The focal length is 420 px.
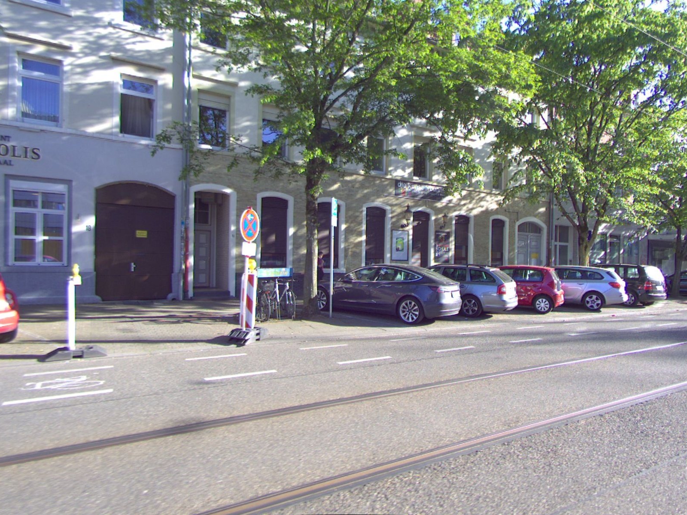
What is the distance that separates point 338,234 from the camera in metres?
16.6

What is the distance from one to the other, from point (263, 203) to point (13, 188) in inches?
281

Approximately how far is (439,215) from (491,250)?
211 inches

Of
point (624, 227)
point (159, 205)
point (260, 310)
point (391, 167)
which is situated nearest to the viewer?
point (260, 310)

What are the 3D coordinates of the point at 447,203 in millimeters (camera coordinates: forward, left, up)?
(19416, -4806, 2392)

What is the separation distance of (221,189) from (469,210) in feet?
37.9

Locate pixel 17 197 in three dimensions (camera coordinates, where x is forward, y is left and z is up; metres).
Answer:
(11.99, 9.11, 1.61)

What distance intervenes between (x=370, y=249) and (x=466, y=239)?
550 centimetres

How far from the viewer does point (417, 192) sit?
18.5 metres

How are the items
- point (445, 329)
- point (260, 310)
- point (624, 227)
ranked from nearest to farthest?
point (445, 329)
point (260, 310)
point (624, 227)

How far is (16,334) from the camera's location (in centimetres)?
733

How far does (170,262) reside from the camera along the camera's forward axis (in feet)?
44.7

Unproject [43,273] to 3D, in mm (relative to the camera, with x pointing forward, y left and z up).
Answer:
(11873, 8312, -418)

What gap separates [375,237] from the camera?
17651mm

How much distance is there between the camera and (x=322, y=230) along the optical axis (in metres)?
16.5

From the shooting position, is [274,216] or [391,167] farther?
[391,167]

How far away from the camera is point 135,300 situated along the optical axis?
1168 cm

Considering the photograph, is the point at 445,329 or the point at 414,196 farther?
the point at 414,196

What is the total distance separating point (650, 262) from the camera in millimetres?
30532

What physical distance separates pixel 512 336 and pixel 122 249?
37.1ft

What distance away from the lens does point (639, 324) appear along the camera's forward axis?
33.7 feet

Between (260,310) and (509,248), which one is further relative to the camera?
(509,248)

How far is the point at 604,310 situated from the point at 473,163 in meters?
6.83
